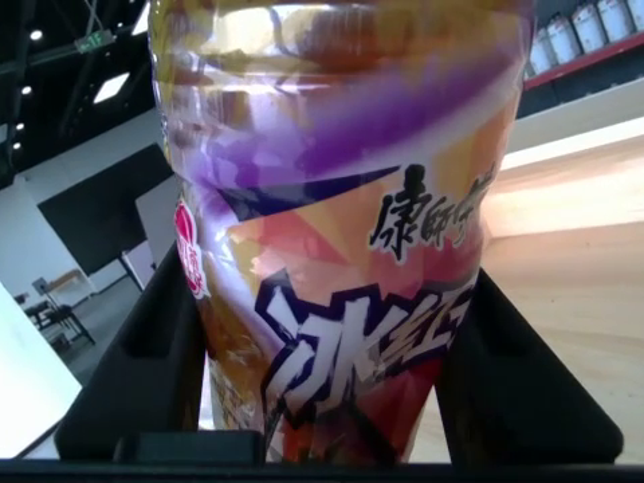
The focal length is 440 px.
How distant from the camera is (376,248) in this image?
2.67 inches

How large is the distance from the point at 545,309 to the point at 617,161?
0.660ft

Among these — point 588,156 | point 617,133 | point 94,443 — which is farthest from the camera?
point 588,156

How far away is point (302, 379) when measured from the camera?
8.0cm

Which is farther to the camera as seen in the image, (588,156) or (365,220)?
(588,156)

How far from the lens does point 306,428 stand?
8.7 centimetres

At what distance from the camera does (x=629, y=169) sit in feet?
1.844

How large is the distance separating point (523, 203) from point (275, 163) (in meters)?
0.694

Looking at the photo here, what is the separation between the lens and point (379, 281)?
71mm

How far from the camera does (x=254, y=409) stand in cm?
8.9

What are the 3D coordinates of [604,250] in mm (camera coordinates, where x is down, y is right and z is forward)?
(11, 344, 573)

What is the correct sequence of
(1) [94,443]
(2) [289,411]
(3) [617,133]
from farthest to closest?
(3) [617,133], (2) [289,411], (1) [94,443]

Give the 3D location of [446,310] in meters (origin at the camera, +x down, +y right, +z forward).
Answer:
(0.012, 0.022, 0.082)

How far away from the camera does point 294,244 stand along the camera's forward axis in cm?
6.6

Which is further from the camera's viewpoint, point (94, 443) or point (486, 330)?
point (486, 330)

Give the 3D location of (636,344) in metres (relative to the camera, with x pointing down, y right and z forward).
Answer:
(0.096, 0.291, 0.438)

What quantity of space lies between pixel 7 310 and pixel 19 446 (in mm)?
911

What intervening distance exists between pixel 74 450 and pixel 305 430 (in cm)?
4.2

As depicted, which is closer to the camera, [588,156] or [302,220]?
[302,220]

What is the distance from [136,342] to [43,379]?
353.9cm

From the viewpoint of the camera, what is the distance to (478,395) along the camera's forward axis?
0.078 metres

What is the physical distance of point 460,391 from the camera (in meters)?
0.086

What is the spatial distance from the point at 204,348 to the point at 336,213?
4.9 centimetres
